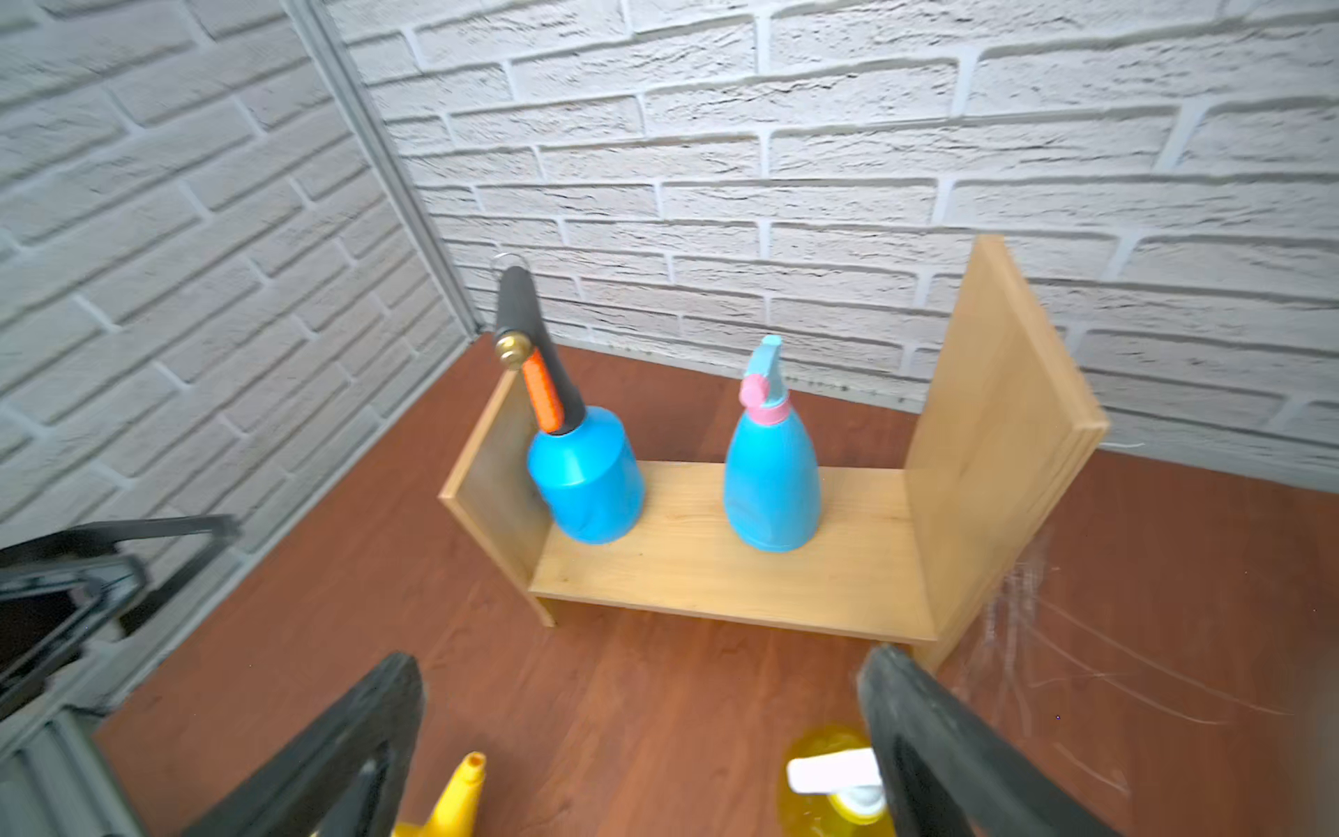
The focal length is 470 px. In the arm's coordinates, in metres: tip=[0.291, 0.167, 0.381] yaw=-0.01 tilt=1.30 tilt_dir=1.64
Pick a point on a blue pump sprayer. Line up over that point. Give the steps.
Blue pump sprayer: at (774, 498)
Spot straight below the gripper: below the image
Gap right in the image ≈ 0.049 m
Gap up in the image ≈ 0.203 m
Image right, in the arm's axes = (cos(yaw), sin(yaw)) = (cos(-0.01), sin(-0.01)) = (1.000, -0.010)
Image up, in the arm's axes = (-sin(yaw), cos(yaw)) = (0.010, 1.000)
Move = gap right × image right + gap up × image up = 0.049 × (1.000, -0.010) + 0.203 × (0.010, 1.000) = (0.051, 0.203) m
New position = tip + move = (0.291, 0.167) + (0.051, 0.203) = (0.342, 0.370) m
Distance to move = √(0.051² + 0.203²) = 0.209 m
Lined up already (within 0.02 m)? 0.209 ≥ 0.02, so no
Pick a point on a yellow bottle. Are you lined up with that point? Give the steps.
Yellow bottle: at (457, 806)
Spot straight below the gripper: below the image
Gap right in the image ≈ -0.208 m
Gap up in the image ≈ 0.030 m
Image right, in the arm's axes = (cos(yaw), sin(yaw)) = (cos(-0.01), sin(-0.01)) = (1.000, -0.010)
Image up, in the arm's axes = (-sin(yaw), cos(yaw)) = (0.010, 1.000)
Move = gap right × image right + gap up × image up = -0.208 × (1.000, -0.010) + 0.030 × (0.010, 1.000) = (-0.208, 0.032) m
New position = tip + move = (0.291, 0.167) + (-0.208, 0.032) = (0.083, 0.199) m
Distance to move = √((-0.208)² + 0.032²) = 0.210 m
Lined up (within 0.02 m)? 0.210 ≥ 0.02, so no
